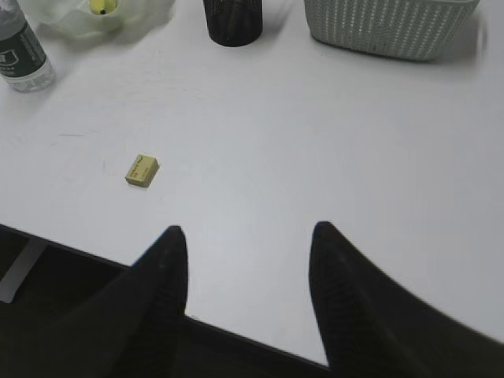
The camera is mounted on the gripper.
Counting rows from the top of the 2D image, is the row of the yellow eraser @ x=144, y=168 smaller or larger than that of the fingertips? Smaller.
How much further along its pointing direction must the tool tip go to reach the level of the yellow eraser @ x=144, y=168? 10.4 inches.
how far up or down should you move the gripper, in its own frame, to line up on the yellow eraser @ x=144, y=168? Down: 3.3 inches.
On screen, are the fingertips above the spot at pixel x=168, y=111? No.
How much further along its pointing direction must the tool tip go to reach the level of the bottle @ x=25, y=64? 14.6 inches.
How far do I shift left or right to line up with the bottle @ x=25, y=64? Left: 9.9 inches.
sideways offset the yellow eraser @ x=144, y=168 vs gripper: Left: 4.0 inches.
